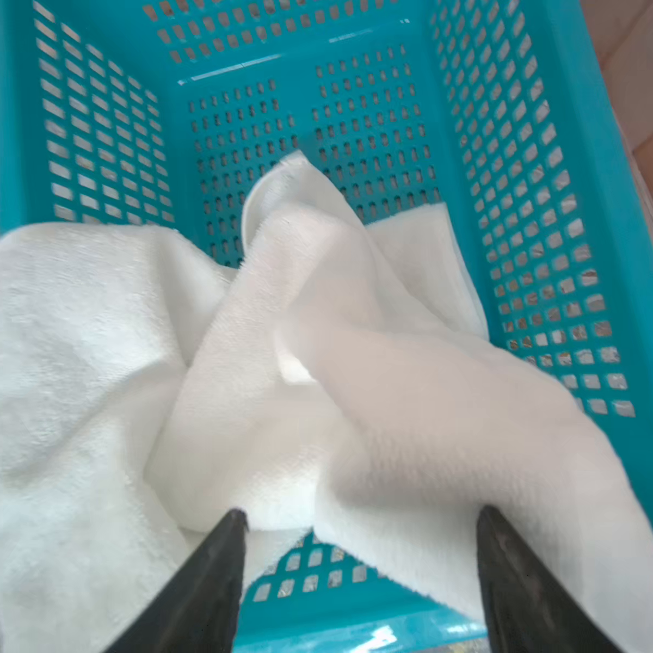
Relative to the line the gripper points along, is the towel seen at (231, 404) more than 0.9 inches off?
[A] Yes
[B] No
A
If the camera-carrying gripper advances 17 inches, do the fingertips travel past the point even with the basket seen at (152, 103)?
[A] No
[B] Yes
B
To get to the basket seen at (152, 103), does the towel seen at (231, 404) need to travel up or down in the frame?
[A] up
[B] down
A
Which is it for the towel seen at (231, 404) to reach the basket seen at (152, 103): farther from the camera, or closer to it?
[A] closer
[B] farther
B
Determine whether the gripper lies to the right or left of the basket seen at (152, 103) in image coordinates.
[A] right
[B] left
A
